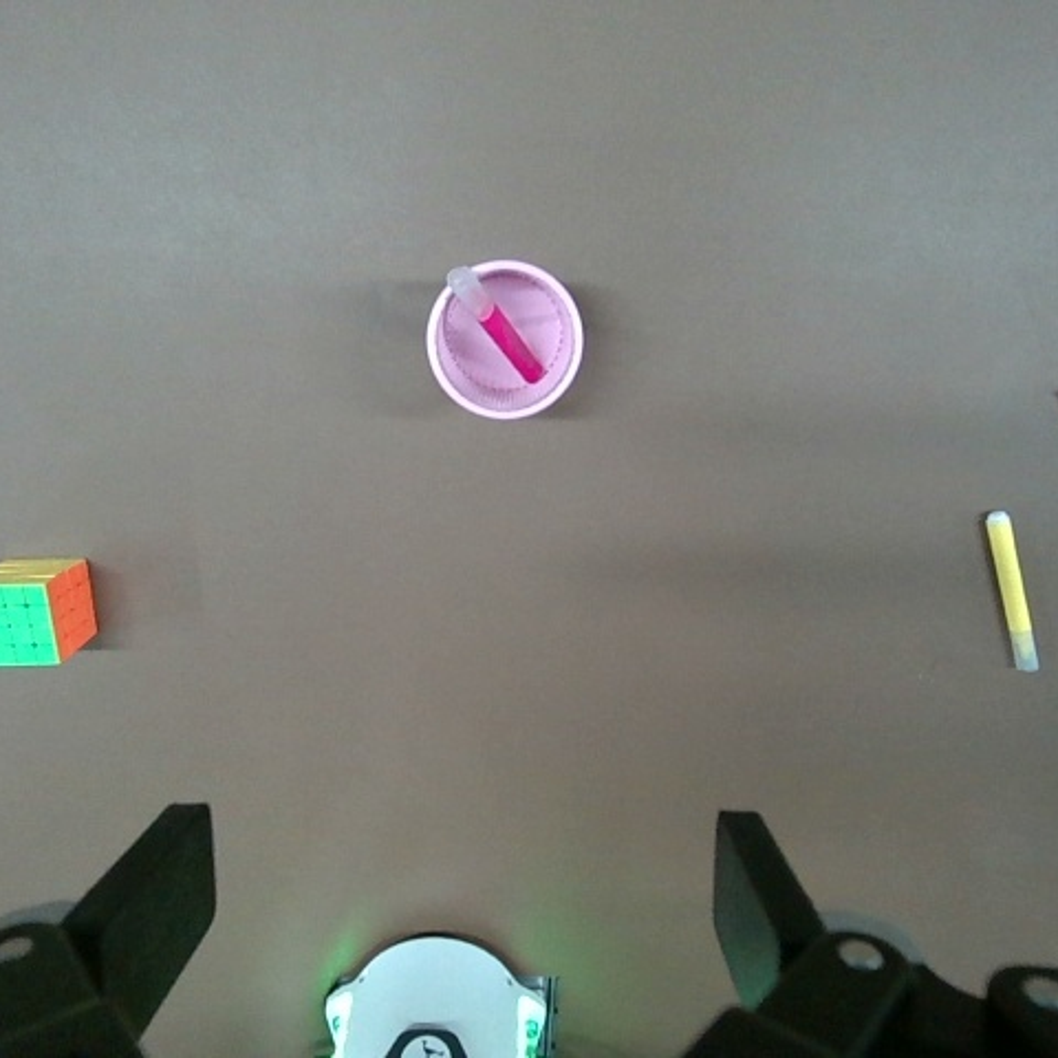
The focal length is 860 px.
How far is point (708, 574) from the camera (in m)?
0.632
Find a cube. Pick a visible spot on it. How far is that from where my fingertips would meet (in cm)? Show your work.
Where the fingertips would meet: at (463, 861), depth ≈ 16.4 cm
Cube: at (29, 611), depth ≈ 56.8 cm
Ahead = object depth - fingertip depth = 56.8 - 16.4 = 40.4 cm
Right of the fingertips ≈ -31.6 cm
Down from the fingertips ≈ -1.3 cm
Distance = √(ahead² + right² + down²) = √(40.4² + (-31.6)² + (-1.3)²) = 51.3 cm
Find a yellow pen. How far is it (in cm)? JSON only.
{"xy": [999, 523], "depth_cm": 61.9}
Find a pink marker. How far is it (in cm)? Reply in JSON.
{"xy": [463, 285], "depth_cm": 47.4}
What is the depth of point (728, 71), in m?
0.541
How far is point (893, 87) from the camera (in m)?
0.545
